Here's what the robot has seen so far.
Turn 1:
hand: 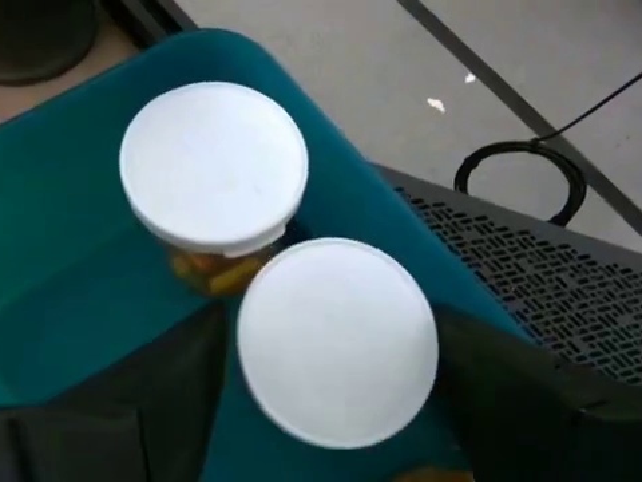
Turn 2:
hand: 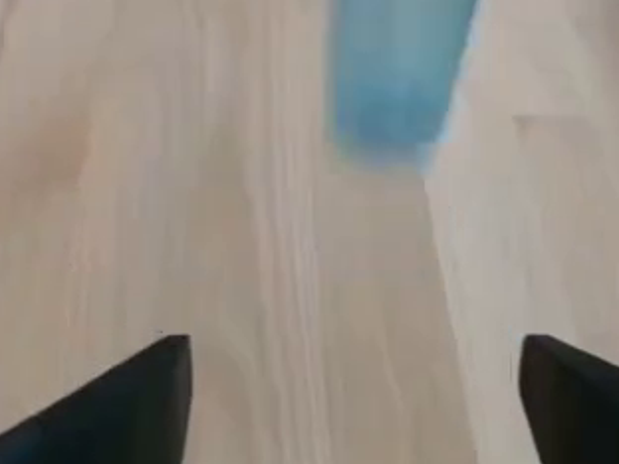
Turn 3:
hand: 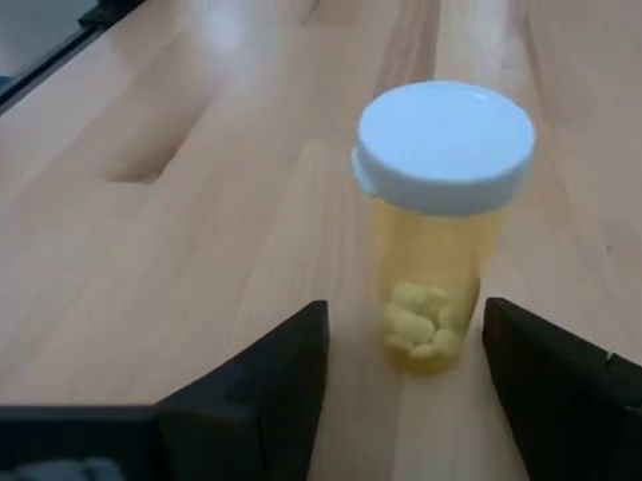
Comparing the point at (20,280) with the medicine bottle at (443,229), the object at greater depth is the point at (20,280).
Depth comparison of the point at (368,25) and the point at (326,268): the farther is the point at (368,25).
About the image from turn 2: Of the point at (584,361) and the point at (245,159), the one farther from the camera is the point at (245,159).
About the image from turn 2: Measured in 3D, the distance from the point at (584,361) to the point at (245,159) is 0.19 meters.
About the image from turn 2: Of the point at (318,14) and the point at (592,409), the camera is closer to the point at (592,409).
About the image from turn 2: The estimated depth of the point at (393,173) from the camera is 0.27 meters.
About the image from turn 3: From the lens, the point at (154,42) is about 0.22 meters away.
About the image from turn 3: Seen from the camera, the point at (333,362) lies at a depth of 0.10 meters.
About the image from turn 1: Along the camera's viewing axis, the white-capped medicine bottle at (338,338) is 0.09 meters out.
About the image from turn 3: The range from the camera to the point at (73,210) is 0.15 meters.
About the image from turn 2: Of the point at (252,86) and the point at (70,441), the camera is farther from the point at (252,86).
